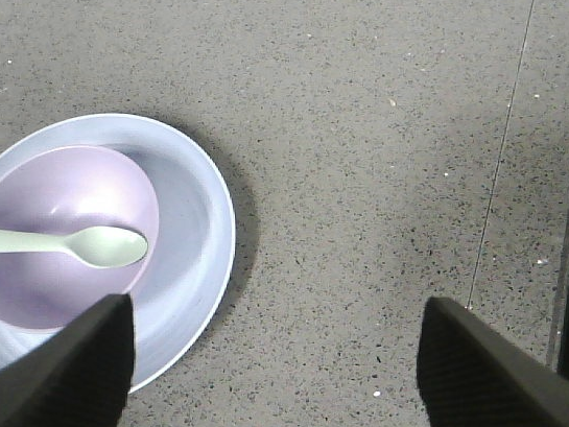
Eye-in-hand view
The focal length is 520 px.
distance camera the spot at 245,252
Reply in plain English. Somewhere near 0.39 metres.
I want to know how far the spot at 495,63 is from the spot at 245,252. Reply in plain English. Around 0.26 metres.
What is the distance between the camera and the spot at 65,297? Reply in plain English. Roughly 0.37 metres from the viewpoint.
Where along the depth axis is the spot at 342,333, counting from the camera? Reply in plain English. 0.36 metres, roughly.
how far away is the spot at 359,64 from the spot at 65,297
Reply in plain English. I'd say 0.30 metres.
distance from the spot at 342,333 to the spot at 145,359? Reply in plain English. I'd say 0.13 metres.
